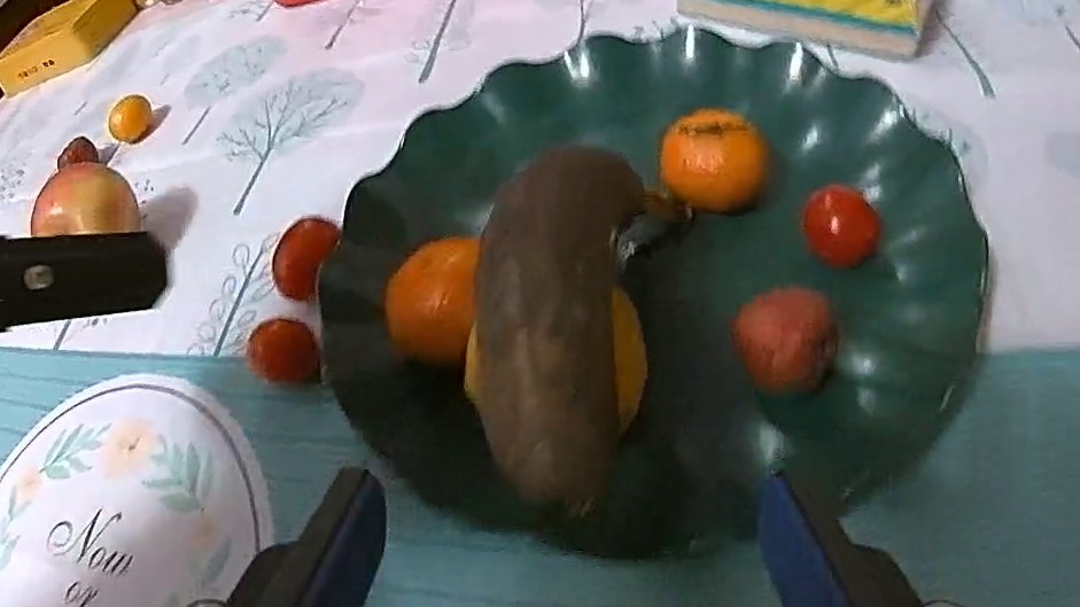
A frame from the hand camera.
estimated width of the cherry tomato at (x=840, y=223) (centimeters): 3
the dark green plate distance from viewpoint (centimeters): 21
